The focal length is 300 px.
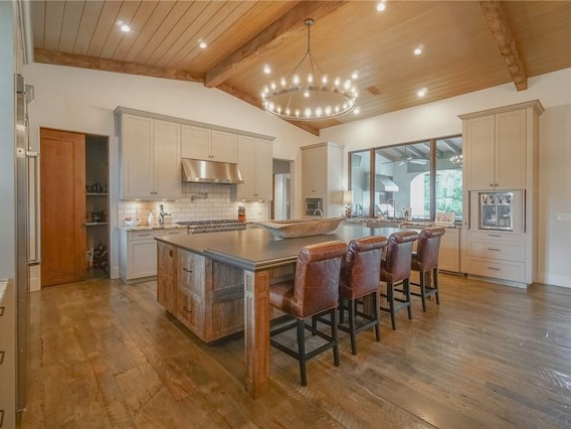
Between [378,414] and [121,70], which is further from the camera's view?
[121,70]

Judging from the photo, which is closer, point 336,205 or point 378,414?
point 378,414

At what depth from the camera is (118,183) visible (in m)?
5.14

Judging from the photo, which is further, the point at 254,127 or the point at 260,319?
the point at 254,127

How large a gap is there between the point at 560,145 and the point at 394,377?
4.75m

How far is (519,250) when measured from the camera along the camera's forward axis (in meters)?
4.53

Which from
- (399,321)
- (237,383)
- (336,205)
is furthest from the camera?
(336,205)

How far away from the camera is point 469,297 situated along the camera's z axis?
4.05m

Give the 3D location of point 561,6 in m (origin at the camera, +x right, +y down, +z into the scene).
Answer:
(3.36, -2.53, 3.58)

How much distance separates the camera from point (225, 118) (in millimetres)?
6444

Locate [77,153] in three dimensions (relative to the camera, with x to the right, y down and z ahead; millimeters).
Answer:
(-3305, -971, 4929)

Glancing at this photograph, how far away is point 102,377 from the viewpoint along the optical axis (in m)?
2.31

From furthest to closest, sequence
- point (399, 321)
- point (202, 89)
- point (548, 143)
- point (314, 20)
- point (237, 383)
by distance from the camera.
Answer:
point (202, 89) → point (548, 143) → point (314, 20) → point (399, 321) → point (237, 383)

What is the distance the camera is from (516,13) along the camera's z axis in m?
3.76

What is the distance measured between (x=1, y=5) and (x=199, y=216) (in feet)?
15.1

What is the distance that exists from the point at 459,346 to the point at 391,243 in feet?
3.58

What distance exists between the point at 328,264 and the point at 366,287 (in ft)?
2.07

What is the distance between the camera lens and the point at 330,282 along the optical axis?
7.57 ft

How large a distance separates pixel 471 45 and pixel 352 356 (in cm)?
466

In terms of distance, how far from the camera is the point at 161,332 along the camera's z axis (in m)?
3.03

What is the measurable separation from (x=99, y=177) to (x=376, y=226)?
18.7ft

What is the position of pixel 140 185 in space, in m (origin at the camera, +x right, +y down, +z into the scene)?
(-2.39, -0.47, 5.07)

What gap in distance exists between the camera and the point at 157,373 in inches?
92.5
